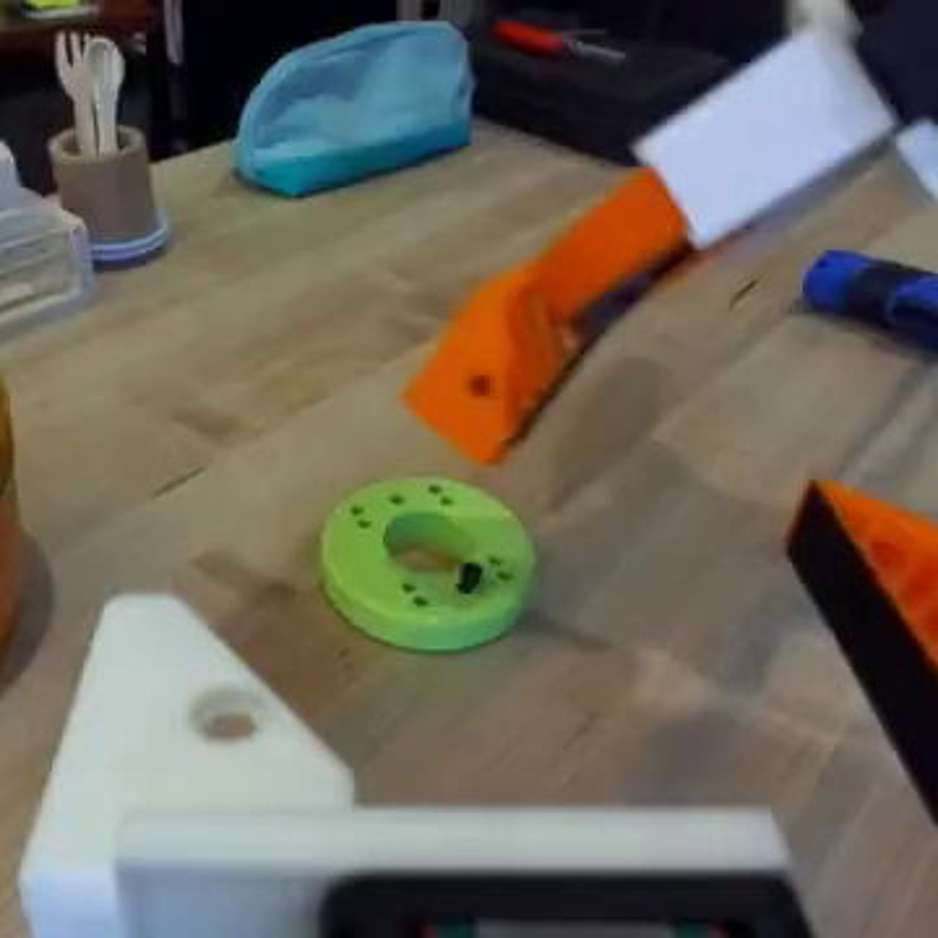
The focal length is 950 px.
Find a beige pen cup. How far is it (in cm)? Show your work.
Position in the image: (102, 181)
Endpoints: (60, 193), (149, 177)
Span in pixels = sqrt((149 - 60)^2 + (193 - 177)^2) = 90 px
Actual span: about 5.5 cm
Depth = focal length * actual span / span in pixels = 950 * 5.5 / 90 = 58.1 cm
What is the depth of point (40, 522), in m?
0.42
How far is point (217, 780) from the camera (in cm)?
10.4
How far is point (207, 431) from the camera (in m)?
0.47
